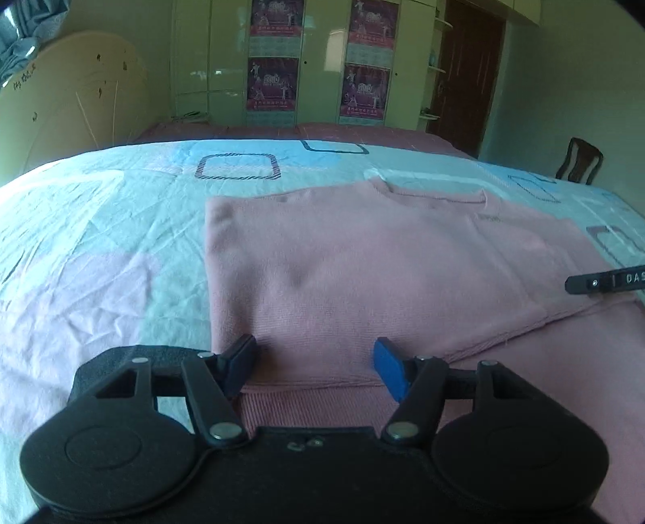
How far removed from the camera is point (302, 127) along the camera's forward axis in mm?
1628

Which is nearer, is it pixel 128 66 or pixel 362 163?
pixel 362 163

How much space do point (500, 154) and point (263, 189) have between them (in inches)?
141.76

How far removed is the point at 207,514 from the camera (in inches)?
1.41

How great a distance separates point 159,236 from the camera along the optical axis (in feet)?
0.738

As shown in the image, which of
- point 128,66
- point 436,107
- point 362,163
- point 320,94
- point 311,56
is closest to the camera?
point 362,163

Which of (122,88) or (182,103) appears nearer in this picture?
(122,88)

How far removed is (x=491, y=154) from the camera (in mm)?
2989

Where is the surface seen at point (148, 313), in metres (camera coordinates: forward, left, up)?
(0.161, 0.101, -0.024)

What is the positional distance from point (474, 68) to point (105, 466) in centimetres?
375.0

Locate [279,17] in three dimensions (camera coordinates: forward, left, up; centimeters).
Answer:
(162.0, 26.8, 190.4)

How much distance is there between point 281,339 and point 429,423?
0.339ft

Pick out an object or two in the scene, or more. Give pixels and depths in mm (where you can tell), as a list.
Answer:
- light blue patterned bedspread [101, 226]: 226 mm
- small pink sweater [363, 274]: 204 mm
- cream headboard [73, 101]
- dark chair [581, 161]
- pink bed [306, 131]: 1531 mm

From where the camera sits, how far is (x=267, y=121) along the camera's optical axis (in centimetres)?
215.9

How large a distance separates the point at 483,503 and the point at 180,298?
0.181 m

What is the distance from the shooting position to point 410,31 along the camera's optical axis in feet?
5.849

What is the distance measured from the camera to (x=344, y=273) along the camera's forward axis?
8.03 inches

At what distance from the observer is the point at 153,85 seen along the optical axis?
1.429 meters
